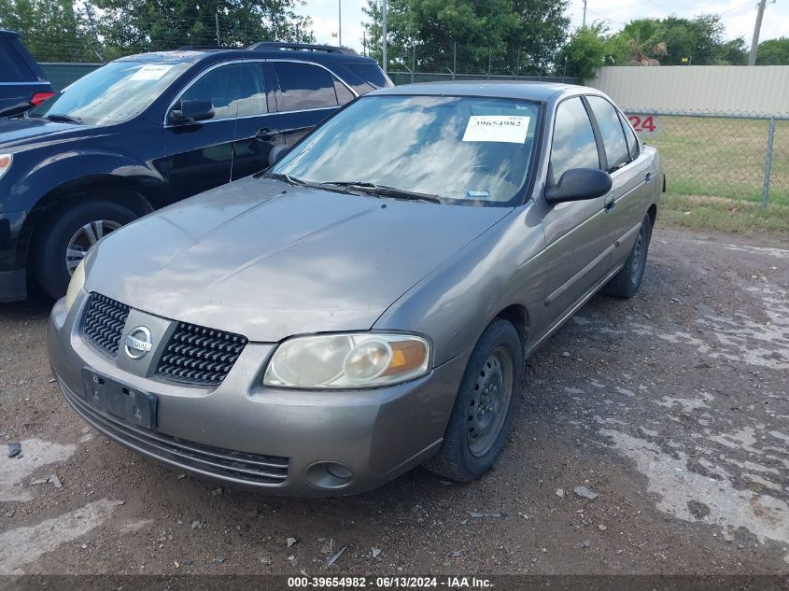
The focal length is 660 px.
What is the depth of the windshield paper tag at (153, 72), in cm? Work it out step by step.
Edges: (129, 79), (172, 65)
Actual span ~ 36.8 cm
Apparent span = sqrt((172 - 129)**2 + (79 - 65)**2) = 45 px
Depth = focal length * actual span / apparent span = 660 * 36.8 / 45 = 539.7 cm
